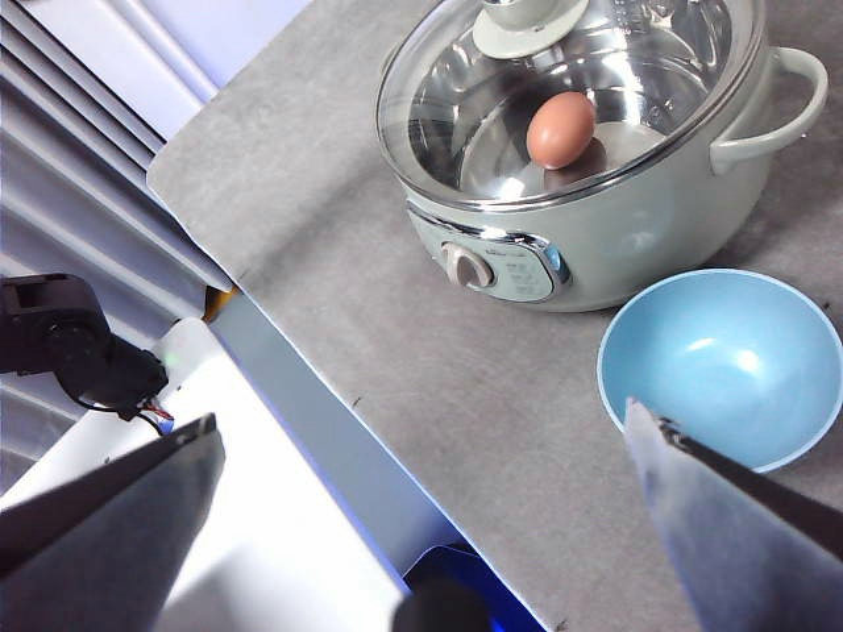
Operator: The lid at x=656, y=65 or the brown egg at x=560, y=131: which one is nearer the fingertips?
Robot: the brown egg
